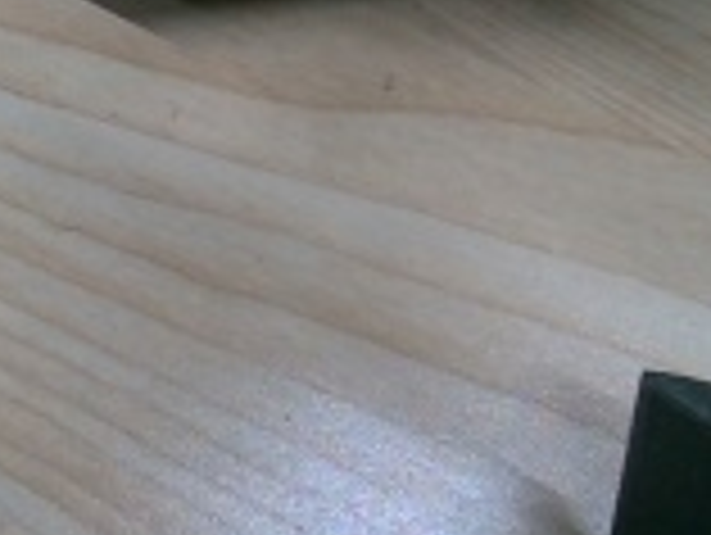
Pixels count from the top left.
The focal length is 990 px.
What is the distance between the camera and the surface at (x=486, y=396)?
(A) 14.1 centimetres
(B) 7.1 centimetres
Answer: (B)
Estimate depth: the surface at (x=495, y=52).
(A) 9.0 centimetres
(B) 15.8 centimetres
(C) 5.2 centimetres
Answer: (A)
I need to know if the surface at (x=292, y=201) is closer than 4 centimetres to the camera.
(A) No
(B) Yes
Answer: (A)
